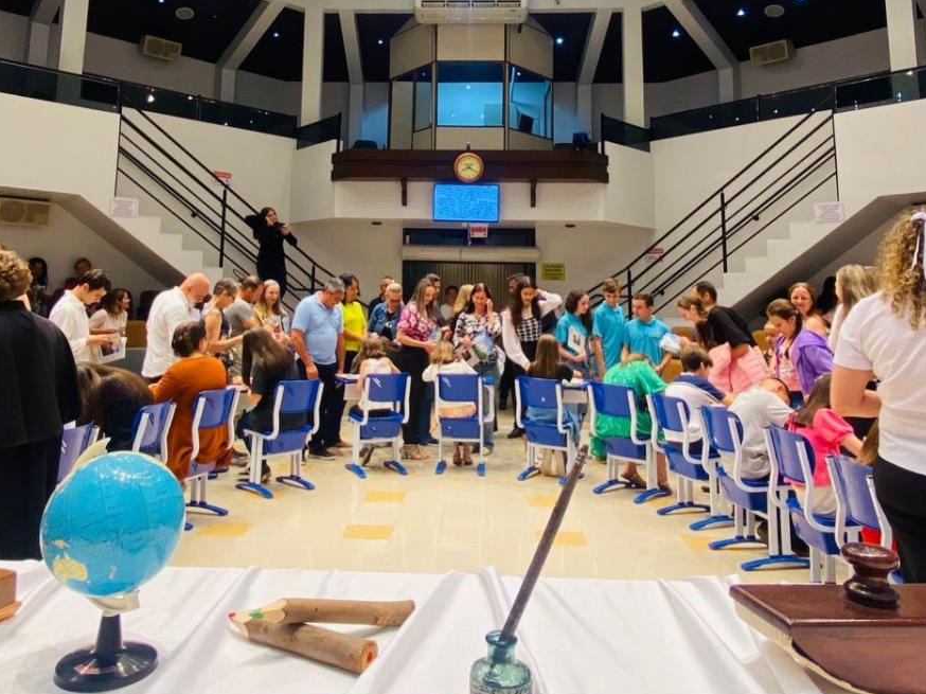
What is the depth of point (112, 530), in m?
0.798
